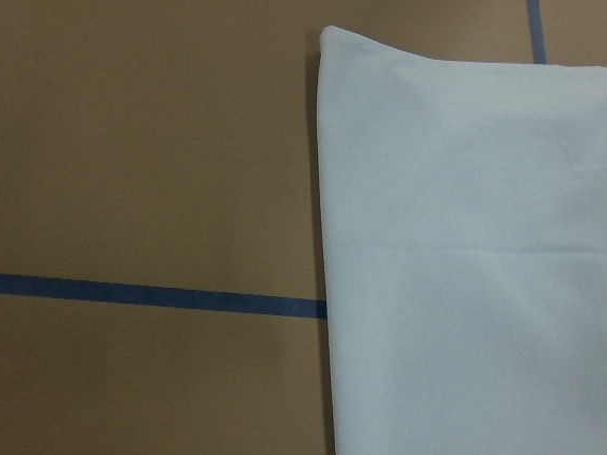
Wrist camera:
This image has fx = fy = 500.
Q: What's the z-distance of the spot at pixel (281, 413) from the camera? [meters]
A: 0.241
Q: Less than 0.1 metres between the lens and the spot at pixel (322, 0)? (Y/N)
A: N
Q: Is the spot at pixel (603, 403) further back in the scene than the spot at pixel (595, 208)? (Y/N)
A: N
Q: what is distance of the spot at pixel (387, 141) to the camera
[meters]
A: 0.305
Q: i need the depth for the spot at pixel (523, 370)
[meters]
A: 0.269
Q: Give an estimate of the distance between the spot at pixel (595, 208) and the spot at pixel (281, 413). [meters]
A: 0.235
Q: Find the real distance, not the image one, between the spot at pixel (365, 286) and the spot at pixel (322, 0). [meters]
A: 0.197
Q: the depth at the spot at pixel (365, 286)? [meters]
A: 0.270
